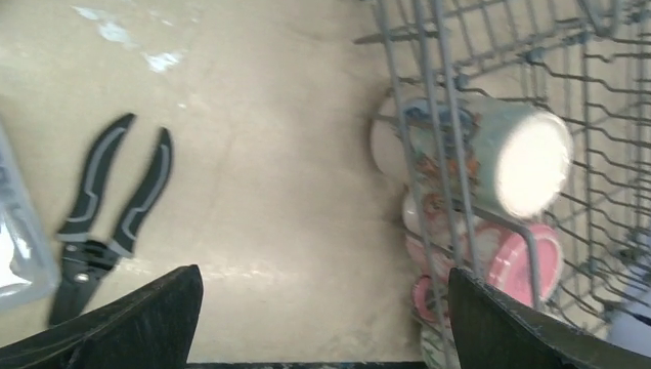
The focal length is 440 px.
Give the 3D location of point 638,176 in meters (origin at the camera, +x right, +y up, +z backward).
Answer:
(0.480, 0.012, -0.652)

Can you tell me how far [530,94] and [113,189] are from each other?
0.457 metres

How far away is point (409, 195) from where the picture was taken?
0.406 meters

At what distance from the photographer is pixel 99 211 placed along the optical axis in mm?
338

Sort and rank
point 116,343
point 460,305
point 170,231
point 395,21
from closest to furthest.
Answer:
point 116,343 < point 460,305 < point 170,231 < point 395,21

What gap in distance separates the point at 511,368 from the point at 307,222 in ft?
1.113

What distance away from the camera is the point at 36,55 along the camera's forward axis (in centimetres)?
30.5

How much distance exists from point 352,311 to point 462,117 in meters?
0.255

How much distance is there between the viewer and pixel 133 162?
0.343m

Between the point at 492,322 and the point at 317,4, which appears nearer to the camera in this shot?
the point at 492,322

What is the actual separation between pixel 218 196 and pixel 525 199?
243 mm

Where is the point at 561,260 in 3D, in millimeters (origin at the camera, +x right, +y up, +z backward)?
(203, -66, -367)

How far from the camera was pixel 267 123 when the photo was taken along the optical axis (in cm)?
38.5

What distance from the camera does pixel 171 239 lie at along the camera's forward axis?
1.210 feet

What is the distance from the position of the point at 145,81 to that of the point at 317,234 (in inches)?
7.91

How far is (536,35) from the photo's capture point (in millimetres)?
490

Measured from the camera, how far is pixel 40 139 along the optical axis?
1.035 ft

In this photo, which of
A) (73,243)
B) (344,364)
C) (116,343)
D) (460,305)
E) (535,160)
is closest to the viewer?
(116,343)

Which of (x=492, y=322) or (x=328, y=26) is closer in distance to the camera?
(x=492, y=322)

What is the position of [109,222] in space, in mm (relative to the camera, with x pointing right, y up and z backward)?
(-165, -30, -342)

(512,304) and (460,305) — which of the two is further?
(460,305)

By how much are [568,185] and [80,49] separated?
1.857ft

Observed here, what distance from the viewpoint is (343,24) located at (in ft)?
1.304
